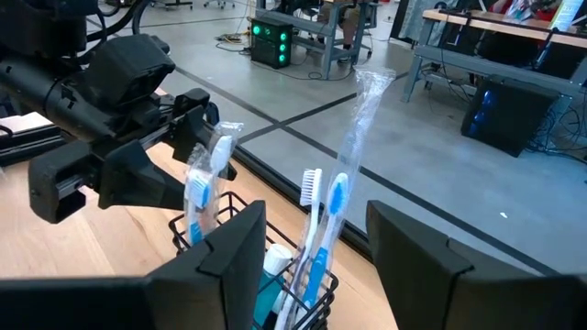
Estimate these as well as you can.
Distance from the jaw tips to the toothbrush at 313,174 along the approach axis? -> Close to 5.4 inches.
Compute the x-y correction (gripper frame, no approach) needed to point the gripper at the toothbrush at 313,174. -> It's 0.3 inches right and 1.7 inches down in the gripper's frame.
